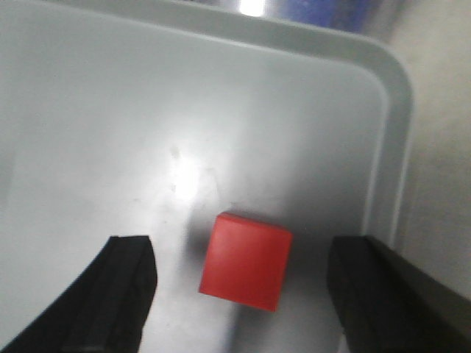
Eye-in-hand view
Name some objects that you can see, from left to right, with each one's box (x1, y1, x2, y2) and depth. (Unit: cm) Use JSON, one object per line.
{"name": "gray plastic tray", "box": [0, 0, 411, 353], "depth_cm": 21.4}
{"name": "red cube", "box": [199, 213, 292, 311], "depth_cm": 16.5}

